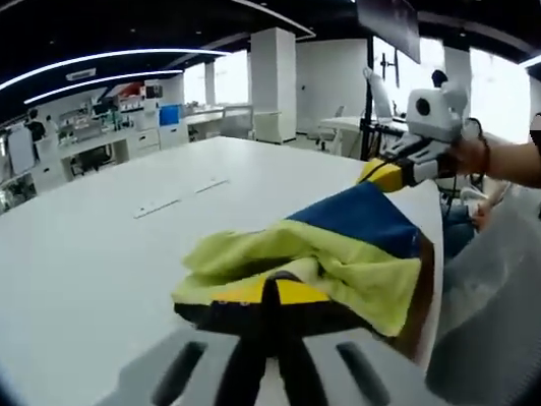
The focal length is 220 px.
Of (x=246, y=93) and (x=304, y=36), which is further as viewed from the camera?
(x=246, y=93)

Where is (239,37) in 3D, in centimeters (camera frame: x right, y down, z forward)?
(-75.6, -403.7, 406.9)

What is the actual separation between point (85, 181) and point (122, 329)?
781 mm

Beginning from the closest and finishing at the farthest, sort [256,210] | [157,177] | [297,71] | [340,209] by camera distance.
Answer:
1. [340,209]
2. [256,210]
3. [157,177]
4. [297,71]

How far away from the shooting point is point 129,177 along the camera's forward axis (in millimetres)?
669

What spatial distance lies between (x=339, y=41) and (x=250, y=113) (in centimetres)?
343.3

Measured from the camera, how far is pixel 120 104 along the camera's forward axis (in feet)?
14.651

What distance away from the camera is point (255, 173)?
0.670 meters

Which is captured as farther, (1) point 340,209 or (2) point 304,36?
(2) point 304,36

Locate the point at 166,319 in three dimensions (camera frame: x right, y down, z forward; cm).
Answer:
(-13.0, 14.9, 21.9)

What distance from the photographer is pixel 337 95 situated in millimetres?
4444

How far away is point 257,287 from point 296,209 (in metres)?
0.370

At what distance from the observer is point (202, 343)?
0.189 ft

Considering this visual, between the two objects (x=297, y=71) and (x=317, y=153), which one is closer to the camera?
(x=317, y=153)

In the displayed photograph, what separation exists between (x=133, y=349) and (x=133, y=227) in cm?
28.7

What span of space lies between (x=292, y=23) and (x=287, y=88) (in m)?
1.492

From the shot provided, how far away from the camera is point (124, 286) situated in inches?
9.98

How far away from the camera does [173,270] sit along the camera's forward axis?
298 millimetres

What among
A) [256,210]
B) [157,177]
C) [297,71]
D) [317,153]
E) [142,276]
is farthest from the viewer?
[297,71]

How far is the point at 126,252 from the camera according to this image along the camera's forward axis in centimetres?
32.1

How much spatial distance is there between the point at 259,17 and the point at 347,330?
4.905 metres

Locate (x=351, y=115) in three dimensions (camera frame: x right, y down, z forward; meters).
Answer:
(1.889, -2.003, 4.437)

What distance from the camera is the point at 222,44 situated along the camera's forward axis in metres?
4.393
